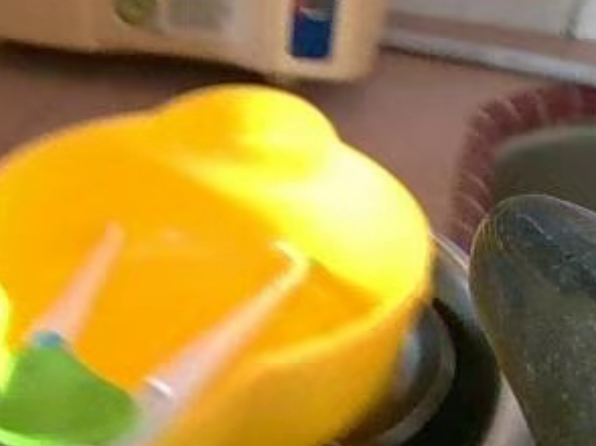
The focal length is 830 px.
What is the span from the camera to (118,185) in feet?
0.771

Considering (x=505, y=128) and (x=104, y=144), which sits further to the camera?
(x=505, y=128)

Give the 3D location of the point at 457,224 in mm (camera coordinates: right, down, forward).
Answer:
(57, 0, 311)

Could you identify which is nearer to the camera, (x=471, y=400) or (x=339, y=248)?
(x=471, y=400)

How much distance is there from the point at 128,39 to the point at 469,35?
8.17 inches

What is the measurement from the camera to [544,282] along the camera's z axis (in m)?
0.091

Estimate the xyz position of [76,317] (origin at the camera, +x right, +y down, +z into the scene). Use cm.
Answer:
(-4.7, 2.0, 17.0)

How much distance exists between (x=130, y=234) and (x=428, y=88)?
0.215 m

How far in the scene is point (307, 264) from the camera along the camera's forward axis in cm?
23.7

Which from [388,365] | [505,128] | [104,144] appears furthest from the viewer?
[505,128]

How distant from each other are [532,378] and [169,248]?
0.164 m

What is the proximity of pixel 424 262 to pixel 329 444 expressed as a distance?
0.046 meters

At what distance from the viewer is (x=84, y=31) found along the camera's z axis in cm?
35.7

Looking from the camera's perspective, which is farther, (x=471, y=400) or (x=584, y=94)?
(x=584, y=94)

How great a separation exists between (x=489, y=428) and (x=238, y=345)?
0.060m

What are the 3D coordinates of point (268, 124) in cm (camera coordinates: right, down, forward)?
(-0.9, -3.0, 24.7)

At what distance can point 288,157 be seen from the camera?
9.53 inches

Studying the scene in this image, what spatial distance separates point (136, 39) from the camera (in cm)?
35.5

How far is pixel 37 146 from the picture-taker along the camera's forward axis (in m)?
0.212

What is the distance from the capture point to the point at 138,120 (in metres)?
0.235

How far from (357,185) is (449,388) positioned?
0.057 m

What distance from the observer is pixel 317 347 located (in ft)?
0.528

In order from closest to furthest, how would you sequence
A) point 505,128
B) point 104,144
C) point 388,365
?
point 388,365 → point 104,144 → point 505,128
